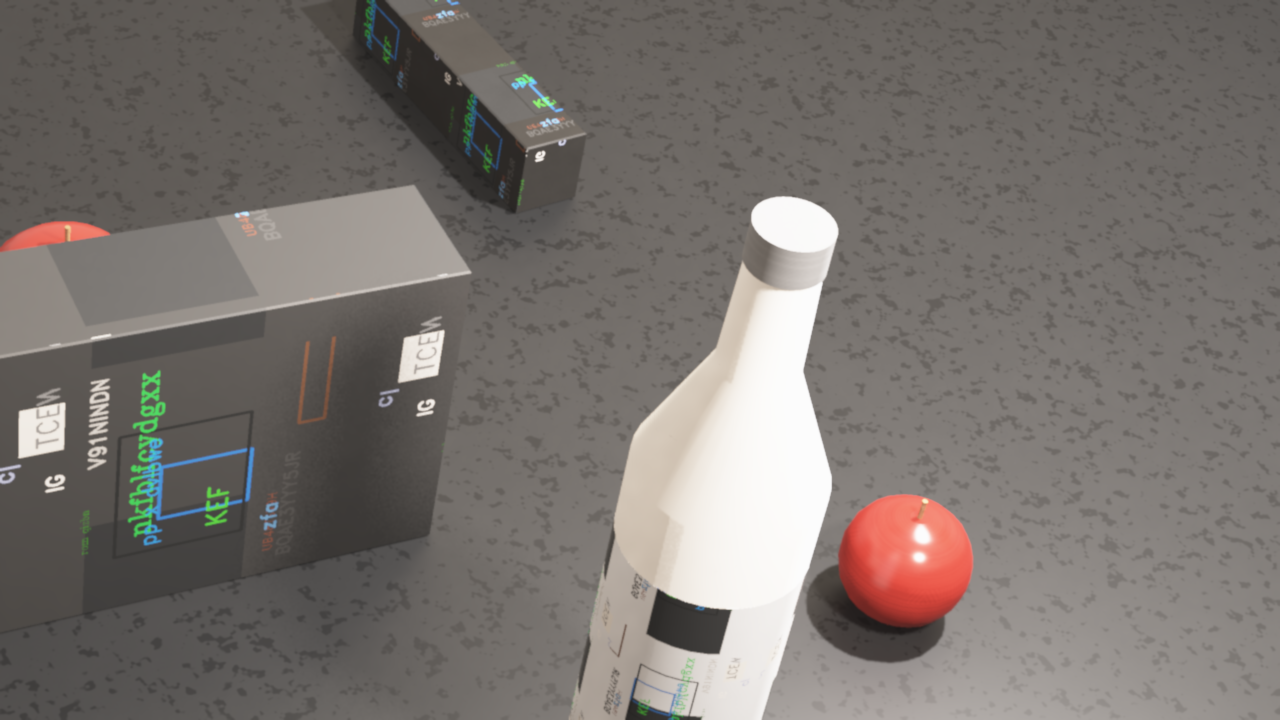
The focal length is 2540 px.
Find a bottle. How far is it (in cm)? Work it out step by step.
Pixel: (719, 504)
Endpoints: (631, 447), (829, 492)
Size in the image = sqrt((829 - 631)**2 + (492 - 447)**2) = 203 px
Actual size ~ 7.4 cm
Depth = focal length * actual size / size in the image = 2540 * 7.4 / 203 = 92.6 cm
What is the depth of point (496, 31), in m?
1.47
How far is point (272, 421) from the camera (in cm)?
105.5
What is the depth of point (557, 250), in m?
1.32
